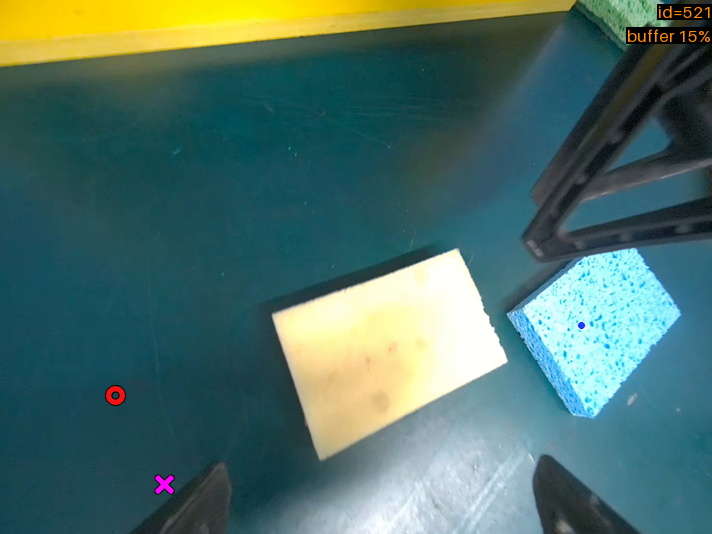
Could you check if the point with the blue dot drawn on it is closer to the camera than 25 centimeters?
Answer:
Yes
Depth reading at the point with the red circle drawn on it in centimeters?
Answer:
Maybe 14.9 centimeters.
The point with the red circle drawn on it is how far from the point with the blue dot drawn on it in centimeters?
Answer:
roughly 26.6 centimeters
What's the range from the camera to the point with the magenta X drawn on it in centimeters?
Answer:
Close to 14.0 centimeters.
